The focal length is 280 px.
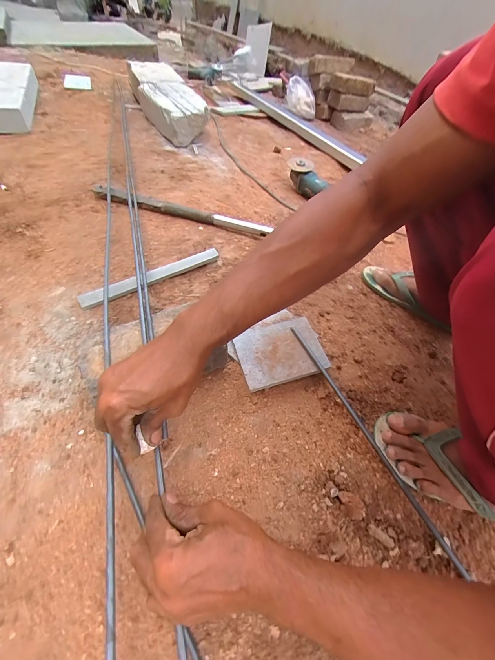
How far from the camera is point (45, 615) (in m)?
0.287

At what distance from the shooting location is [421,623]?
0.639 ft

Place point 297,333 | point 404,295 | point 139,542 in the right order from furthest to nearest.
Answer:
point 404,295
point 297,333
point 139,542

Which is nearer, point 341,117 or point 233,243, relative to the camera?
point 233,243

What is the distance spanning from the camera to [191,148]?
1.012 metres

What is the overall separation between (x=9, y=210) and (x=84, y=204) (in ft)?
0.550

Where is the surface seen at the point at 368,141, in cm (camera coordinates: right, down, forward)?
(58.1, -90.5, 132.0)

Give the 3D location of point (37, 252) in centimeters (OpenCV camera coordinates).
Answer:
(-46.4, -17.2, 60.8)

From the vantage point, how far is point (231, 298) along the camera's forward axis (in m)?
0.272

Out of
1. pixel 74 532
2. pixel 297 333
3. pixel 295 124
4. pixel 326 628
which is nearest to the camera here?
pixel 326 628

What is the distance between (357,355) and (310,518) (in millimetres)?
282

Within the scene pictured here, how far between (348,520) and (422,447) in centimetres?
14.7

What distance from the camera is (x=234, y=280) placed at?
0.278m

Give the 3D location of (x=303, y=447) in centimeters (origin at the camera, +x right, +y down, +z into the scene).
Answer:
(8.7, 18.4, 42.9)

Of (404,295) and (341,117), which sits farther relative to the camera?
(341,117)

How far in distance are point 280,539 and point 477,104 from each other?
464 millimetres

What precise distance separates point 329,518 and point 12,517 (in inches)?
15.74

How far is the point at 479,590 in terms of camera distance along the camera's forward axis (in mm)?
210

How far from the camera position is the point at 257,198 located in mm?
884

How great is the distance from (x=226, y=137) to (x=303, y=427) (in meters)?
1.239

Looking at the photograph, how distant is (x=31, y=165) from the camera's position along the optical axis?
824 mm

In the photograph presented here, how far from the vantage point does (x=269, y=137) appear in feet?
4.025

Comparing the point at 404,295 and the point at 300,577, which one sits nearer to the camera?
the point at 300,577
